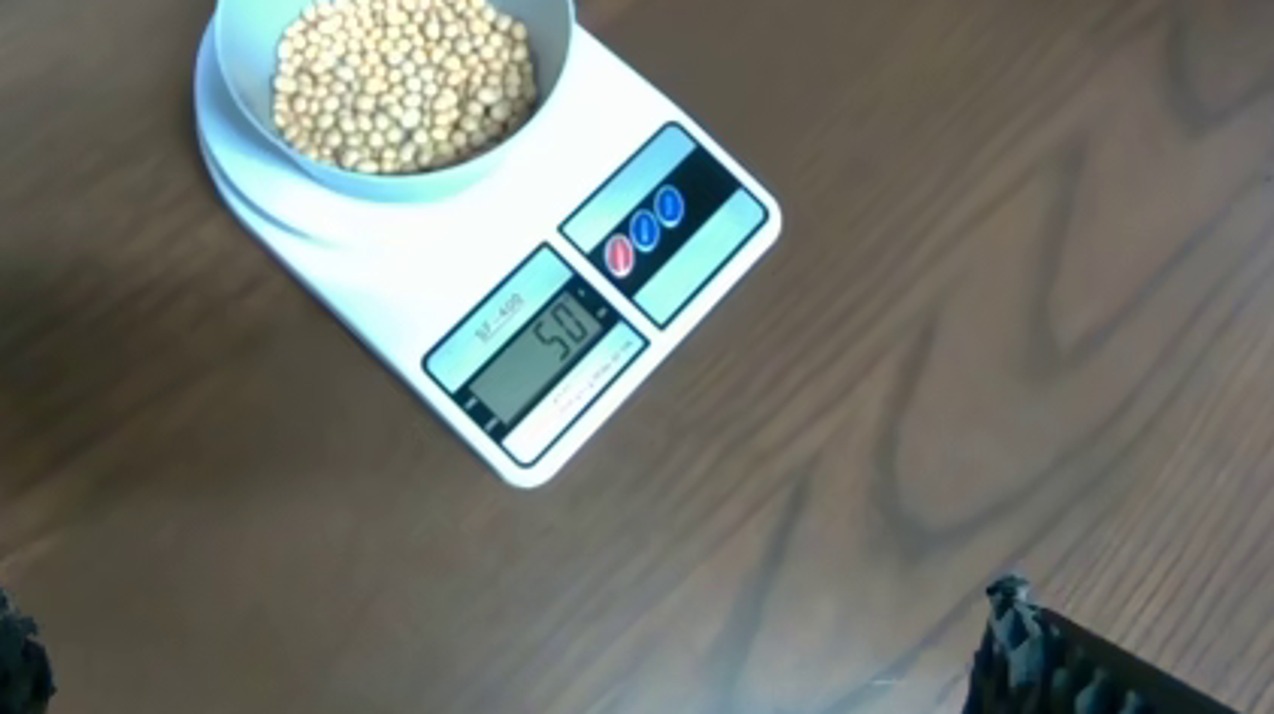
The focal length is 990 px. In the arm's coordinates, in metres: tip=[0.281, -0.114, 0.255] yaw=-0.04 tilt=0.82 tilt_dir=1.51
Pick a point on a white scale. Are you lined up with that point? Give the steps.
White scale: at (522, 291)
Where the gripper would land if it went straight down: (490, 677)
Error right in the picture ≈ 0.009 m
Error up in the picture ≈ 0.134 m
Picture right, in the arm's axes = (cos(yaw), sin(yaw)) = (cos(-0.04), sin(-0.04)) = (0.999, -0.040)
Picture up, in the arm's axes = (-sin(yaw), cos(yaw)) = (0.040, 0.999)
Move = error right × picture right + error up × picture up = 0.009 × (0.999, -0.040) + 0.134 × (0.040, 0.999) = (0.014, 0.134) m
Goal = tip + move = (0.281, -0.114) + (0.014, 0.134) = (0.295, 0.020) m
Length of the move = √(0.014² + 0.134²) = 0.135 m
Lined up (within 0.02 m)? 0.135 ≥ 0.02, so no
